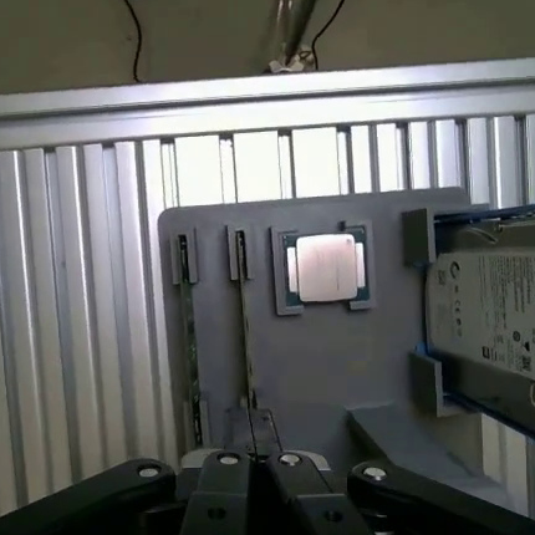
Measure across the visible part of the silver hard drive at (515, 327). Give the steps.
True span ~ 9.8 cm
Opposite edges: (515, 219), (515, 423)
Span in the image = 423 - 219 = 204 px
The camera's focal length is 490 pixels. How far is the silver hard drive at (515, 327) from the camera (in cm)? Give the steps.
Depth = focal length * true span / span in the image = 490 * 9.8 / 204 = 23.5 cm
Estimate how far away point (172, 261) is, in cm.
30.1
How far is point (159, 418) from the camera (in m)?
0.336
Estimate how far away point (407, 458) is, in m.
0.238
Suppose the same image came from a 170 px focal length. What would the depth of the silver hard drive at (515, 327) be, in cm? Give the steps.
Depth = focal length * true span / span in the image = 170 * 9.8 / 204 = 8.2 cm
